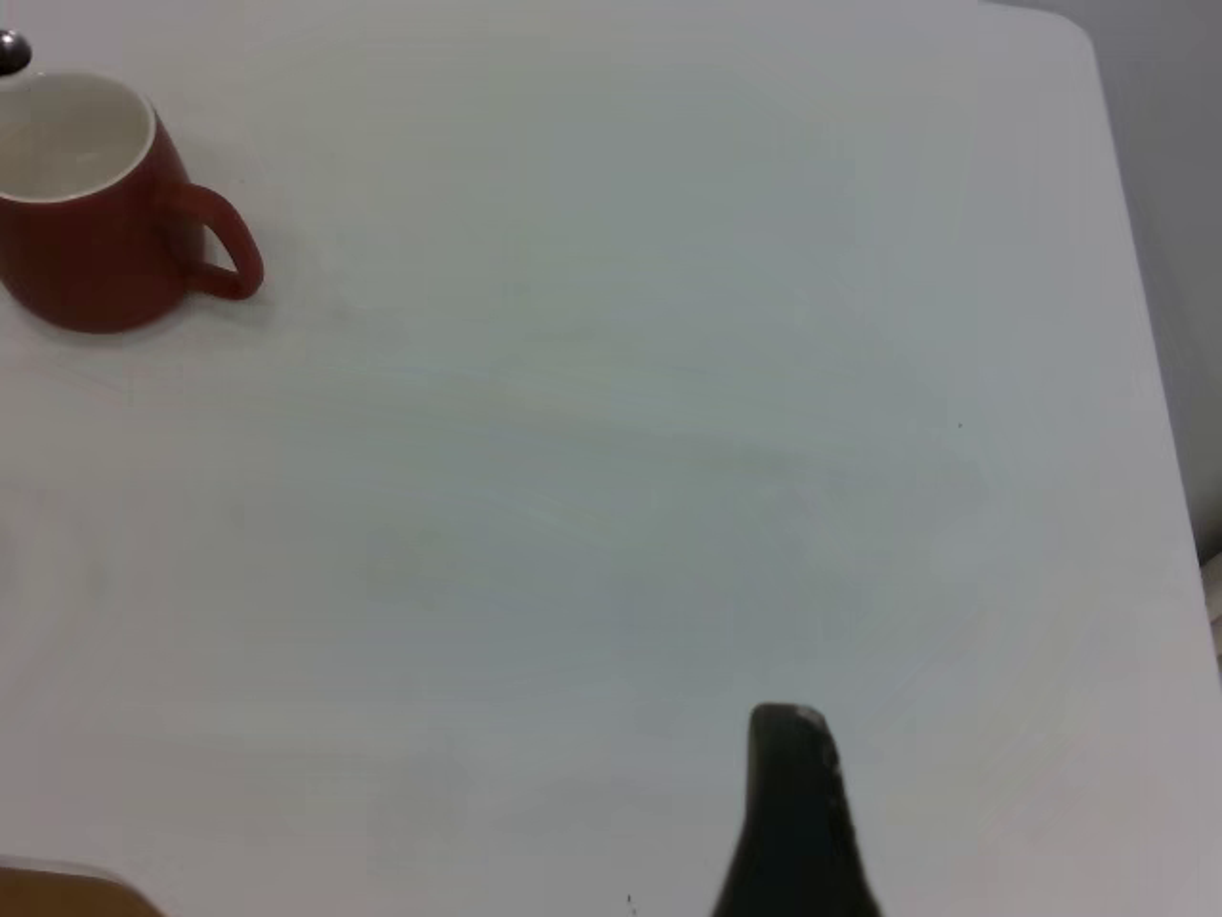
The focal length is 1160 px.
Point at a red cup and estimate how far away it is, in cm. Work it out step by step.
Position in the image: (104, 218)
Edge pixels: (131, 90), (131, 327)
Apparent size = 327 − 90 = 237 px
Physical size ≈ 10.6 cm
Distance from the camera = focal length × physical size ÷ apparent size = 1160 × 10.6 ÷ 237 = 51.9 cm
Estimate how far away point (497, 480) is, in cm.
53.1
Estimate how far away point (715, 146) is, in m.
0.649
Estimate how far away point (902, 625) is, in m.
0.510
